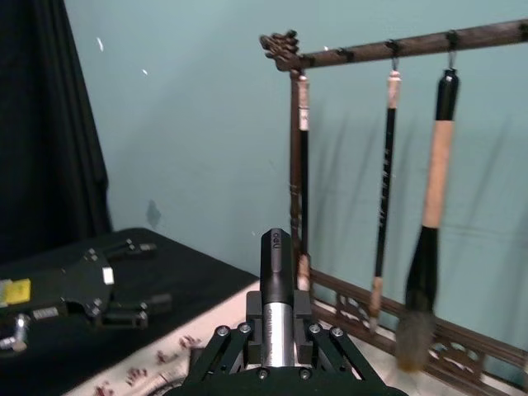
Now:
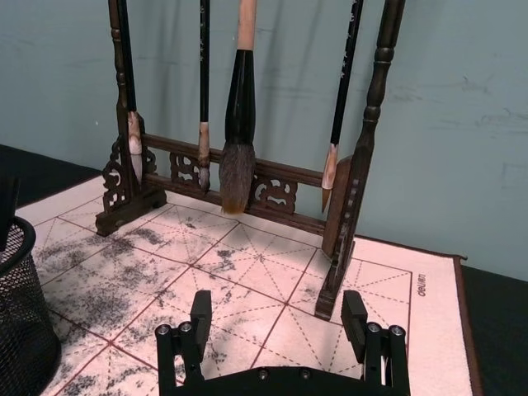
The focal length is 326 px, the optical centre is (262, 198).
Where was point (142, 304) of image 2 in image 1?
out of view
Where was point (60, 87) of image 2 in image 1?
[225, 202]
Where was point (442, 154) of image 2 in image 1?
out of view
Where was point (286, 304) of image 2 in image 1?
out of view
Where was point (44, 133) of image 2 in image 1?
[208, 236]
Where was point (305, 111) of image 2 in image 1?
[477, 250]
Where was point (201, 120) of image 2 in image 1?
[376, 275]
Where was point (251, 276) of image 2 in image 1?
out of view
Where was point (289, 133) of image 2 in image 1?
[456, 269]
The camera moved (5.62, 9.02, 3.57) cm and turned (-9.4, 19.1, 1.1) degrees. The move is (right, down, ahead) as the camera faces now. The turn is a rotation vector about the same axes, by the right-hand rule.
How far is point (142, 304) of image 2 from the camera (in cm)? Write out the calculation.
In image 1: out of view, so can't triangulate
Depth ~ 27.4 cm
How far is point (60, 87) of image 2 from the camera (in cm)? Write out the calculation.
In image 1: (225, 202)
Lens distortion: small
Without the rotation = (225, 202) rotated by (9.4, -19.1, -1.1) degrees = (104, 147)
Parallax in y = 147 - 87 = 60 px
Pixels from centre = 147 - 198 = -51 px
Depth = (focal length * move down - pixels from centre * move ahead) / parallax = (326 * 9.02 - (-51) * 3.57) / 60 = (2940.52 - (-182.07)) / 60 = 3122.59 / 60 = 52.0 cm
